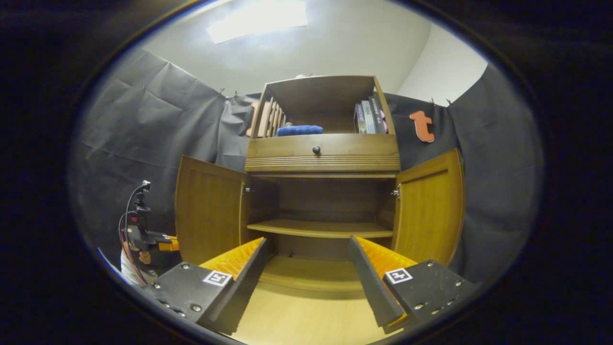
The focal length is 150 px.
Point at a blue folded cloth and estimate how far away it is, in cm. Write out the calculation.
Location: (299, 130)
Endpoints: (277, 131), (323, 128)
Apparent size = √((323 - 277)² + (131 - 128)²) = 46 px
Real size ≈ 18.2 cm
Distance from the camera = focal length · real size / apparent size = 150 · 18.2 / 46 = 59.3 cm
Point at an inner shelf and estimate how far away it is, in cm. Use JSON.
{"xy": [318, 228], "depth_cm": 58.0}
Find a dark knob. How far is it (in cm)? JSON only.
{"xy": [316, 150], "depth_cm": 49.8}
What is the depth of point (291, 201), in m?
0.879
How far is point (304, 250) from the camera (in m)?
0.840
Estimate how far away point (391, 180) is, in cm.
51.2
